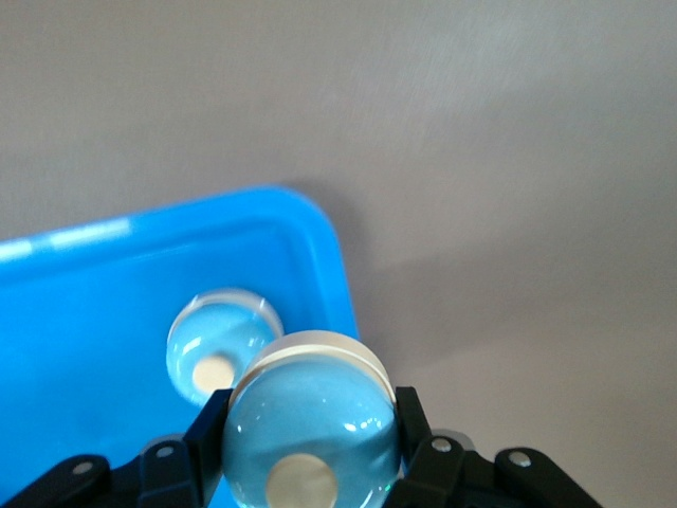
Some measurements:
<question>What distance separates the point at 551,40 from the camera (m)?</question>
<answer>0.22 m</answer>
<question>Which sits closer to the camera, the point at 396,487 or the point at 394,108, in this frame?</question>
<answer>the point at 396,487</answer>
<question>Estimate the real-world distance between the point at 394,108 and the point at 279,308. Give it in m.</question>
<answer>0.13 m</answer>
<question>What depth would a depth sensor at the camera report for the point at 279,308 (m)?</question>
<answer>0.24 m</answer>
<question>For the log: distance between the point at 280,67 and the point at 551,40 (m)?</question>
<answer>0.15 m</answer>
